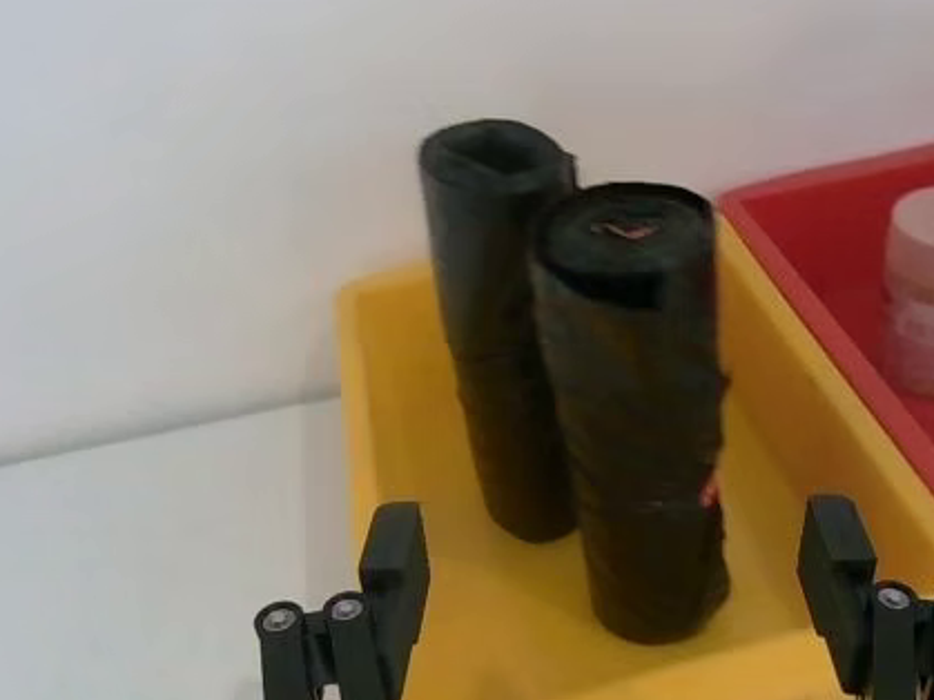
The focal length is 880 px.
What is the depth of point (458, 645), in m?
0.33
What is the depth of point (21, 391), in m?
0.37
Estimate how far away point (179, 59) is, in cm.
31.2
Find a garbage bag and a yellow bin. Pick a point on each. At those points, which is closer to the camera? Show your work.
Garbage bag: at (636, 417), depth ≈ 24.3 cm
Yellow bin: at (787, 406), depth ≈ 35.8 cm
Compare the depths: 24.3 < 35.8
Answer: garbage bag
